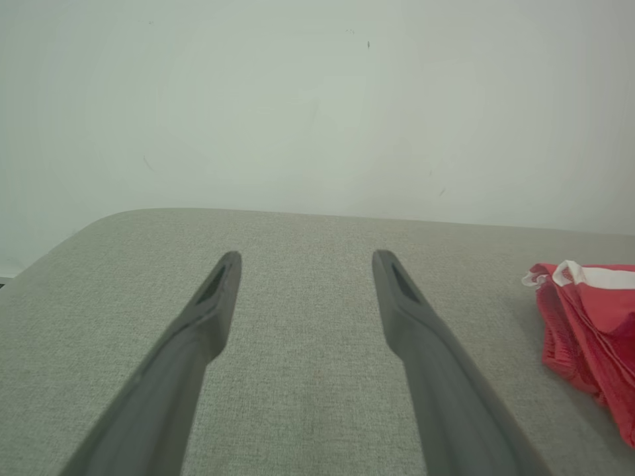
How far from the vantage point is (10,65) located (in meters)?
0.541

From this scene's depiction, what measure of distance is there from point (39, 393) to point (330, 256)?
0.913ft

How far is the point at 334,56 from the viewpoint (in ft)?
1.871

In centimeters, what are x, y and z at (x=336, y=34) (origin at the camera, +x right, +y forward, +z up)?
(3.2, 55.7, 34.9)

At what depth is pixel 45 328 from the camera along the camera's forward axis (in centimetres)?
25.3

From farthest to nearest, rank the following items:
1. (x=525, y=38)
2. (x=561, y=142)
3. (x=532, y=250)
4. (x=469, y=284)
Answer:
(x=561, y=142), (x=525, y=38), (x=532, y=250), (x=469, y=284)

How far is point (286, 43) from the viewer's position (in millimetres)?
559

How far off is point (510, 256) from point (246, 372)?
1.149ft

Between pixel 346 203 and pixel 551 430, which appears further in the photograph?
pixel 346 203

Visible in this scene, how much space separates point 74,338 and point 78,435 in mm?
92

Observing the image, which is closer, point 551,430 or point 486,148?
point 551,430

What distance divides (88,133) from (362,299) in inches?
24.57

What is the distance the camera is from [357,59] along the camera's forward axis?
1.881 ft

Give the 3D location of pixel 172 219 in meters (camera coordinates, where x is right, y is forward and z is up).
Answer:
(-0.206, 0.449, 0.027)

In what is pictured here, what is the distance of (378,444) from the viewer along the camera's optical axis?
0.634 ft

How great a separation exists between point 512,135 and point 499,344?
0.516 meters

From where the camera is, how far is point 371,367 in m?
0.240

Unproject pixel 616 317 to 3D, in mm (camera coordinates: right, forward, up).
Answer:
(210, 223, -55)

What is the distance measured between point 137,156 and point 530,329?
68.4cm

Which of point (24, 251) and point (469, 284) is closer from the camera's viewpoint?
point (469, 284)

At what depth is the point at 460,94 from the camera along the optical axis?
60.2cm

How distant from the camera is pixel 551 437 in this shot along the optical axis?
0.669 feet

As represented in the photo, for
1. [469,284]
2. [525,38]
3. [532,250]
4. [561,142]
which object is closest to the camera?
[469,284]
